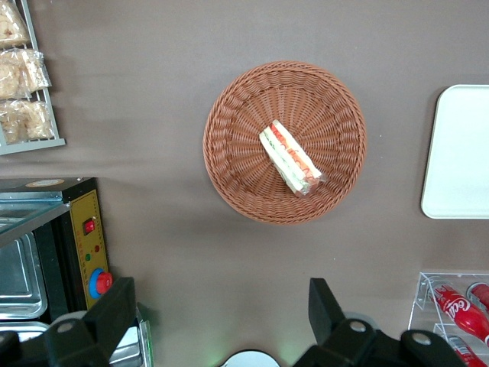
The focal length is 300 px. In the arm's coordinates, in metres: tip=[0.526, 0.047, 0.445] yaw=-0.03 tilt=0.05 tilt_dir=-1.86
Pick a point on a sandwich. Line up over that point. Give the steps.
Sandwich: pixel (290, 157)
Going straight down, the gripper lands at: (241, 167)
Offset right in the picture: about 0.084 m
Offset up in the picture: about 0.030 m
Picture right, in the arm's axes = (cos(yaw), sin(yaw)) = (cos(-0.03), sin(-0.03)) = (1.000, -0.030)
Picture up, in the arm's axes = (-sin(yaw), cos(yaw)) = (0.030, 1.000)
Move = offset right * picture right + offset up * picture up = 0.084 * (1.000, -0.030) + 0.030 * (0.030, 1.000) = (0.085, 0.027) m
Target = tip + move = (0.526, 0.047) + (0.085, 0.027) = (0.611, 0.074) m
Distance to move = sqrt(0.085^2 + 0.027^2) = 0.089 m
Already lined up (within 0.02 m)? 0.089 >= 0.02, so no
